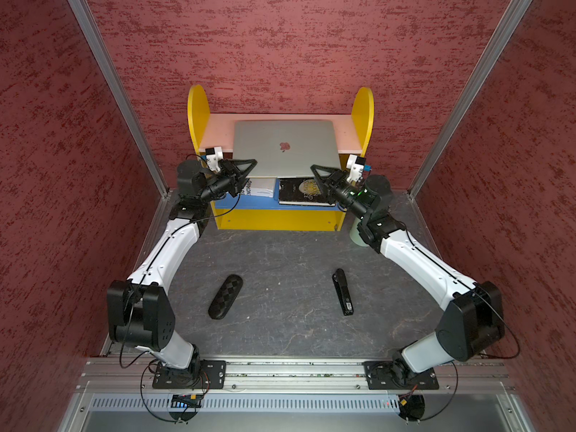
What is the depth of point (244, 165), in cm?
72.6
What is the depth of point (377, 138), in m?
1.056
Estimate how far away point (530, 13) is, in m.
0.699
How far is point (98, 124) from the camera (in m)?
0.816
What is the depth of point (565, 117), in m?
0.612
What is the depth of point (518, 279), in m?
0.729
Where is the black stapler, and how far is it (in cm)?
(339, 277), 90.1 cm
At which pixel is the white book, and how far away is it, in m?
(257, 191), 0.998 m
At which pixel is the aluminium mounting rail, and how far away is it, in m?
(462, 374), 0.788 m
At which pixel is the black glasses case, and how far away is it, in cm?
(227, 294), 87.5 cm
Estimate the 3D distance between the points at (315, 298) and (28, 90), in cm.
95.3
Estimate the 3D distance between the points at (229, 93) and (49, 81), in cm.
48.2
